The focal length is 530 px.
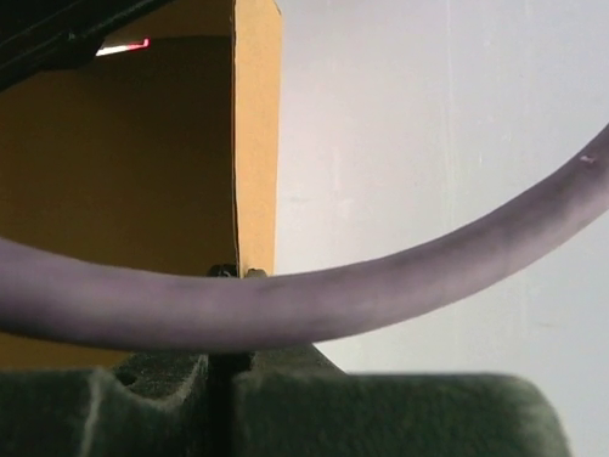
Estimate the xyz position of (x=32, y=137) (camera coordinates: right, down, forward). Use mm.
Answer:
(-116, -39, 215)

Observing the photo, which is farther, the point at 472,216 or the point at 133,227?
the point at 472,216

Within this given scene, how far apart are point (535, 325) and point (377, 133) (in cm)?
26.4

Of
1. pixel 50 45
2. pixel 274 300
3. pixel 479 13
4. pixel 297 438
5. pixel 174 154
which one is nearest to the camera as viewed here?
pixel 297 438

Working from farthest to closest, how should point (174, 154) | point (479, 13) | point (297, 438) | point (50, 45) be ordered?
point (479, 13) → point (174, 154) → point (50, 45) → point (297, 438)

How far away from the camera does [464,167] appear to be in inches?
23.05

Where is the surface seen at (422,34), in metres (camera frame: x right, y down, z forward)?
(0.132, -0.219, 0.600)

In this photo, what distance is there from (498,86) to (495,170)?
90 millimetres

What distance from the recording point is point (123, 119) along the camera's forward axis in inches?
8.27

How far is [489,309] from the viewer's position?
22.75 inches

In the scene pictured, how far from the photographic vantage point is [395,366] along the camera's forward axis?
60.8 cm

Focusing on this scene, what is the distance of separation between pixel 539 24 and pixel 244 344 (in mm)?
602

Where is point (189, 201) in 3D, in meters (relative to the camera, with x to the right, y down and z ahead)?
(-0.047, -0.011, 0.209)

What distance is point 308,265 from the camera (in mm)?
639

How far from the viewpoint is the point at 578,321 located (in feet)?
1.813

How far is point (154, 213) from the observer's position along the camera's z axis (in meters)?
0.210

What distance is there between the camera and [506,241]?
0.074 m

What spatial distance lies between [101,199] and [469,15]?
0.508 m

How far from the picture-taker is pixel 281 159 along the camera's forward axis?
0.650m

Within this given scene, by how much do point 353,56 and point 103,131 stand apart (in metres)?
0.466

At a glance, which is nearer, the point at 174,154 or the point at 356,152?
the point at 174,154

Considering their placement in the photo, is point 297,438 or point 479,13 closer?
point 297,438

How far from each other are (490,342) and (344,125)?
28.8 centimetres
